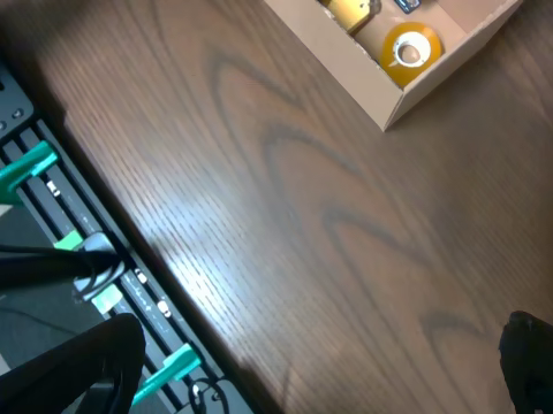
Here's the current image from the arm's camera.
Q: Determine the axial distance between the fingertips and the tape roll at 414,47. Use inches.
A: Roughly 12.5 in.
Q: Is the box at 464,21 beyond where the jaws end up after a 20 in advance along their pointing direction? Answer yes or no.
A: No.
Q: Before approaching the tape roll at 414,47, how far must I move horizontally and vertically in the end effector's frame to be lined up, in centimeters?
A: Right by 9.1 cm; up by 6.1 cm.
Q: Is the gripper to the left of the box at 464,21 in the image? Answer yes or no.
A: Yes.
